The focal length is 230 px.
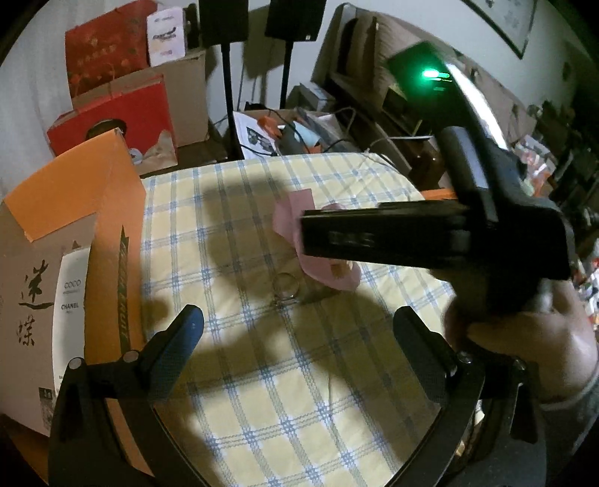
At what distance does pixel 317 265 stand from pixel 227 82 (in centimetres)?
73.2

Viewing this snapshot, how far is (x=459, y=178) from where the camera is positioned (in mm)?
69

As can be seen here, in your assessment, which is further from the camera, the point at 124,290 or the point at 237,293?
the point at 237,293

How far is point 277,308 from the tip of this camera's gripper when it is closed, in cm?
5.7

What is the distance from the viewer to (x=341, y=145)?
58.8 centimetres

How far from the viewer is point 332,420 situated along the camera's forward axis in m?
0.133

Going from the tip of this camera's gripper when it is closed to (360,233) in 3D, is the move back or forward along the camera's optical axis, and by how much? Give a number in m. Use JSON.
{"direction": "back", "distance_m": 0.038}

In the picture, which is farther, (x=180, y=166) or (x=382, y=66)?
(x=382, y=66)

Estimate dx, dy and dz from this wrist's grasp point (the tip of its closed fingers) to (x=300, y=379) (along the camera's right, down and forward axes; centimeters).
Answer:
(0.3, 6.8, 2.0)

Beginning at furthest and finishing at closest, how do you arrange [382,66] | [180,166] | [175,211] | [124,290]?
[382,66] → [180,166] → [175,211] → [124,290]

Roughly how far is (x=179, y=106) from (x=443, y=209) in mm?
618

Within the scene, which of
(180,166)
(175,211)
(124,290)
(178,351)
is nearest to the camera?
(178,351)

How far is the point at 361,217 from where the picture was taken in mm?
92

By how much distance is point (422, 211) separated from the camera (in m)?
0.076

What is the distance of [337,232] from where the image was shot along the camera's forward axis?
0.099 metres

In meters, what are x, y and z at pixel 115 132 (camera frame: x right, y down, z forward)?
(-0.174, -0.104, 0.152)

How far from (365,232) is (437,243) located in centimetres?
3.0

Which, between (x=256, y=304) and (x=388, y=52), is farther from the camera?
(x=388, y=52)

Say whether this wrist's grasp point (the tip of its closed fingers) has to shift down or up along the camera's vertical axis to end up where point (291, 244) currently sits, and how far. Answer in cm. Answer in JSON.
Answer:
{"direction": "up", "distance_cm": 3.2}

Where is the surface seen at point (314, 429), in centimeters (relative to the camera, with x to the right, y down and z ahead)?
(1.3, 13.8, 12.7)

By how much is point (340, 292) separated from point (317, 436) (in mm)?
125

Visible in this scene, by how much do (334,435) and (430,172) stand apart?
1.582 feet

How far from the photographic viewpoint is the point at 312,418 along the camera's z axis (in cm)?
13.3

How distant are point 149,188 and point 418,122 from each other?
1.687 feet

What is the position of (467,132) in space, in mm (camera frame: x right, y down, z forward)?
(64, -41, 63)

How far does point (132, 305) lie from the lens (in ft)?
0.439

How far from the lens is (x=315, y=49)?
2.419 ft
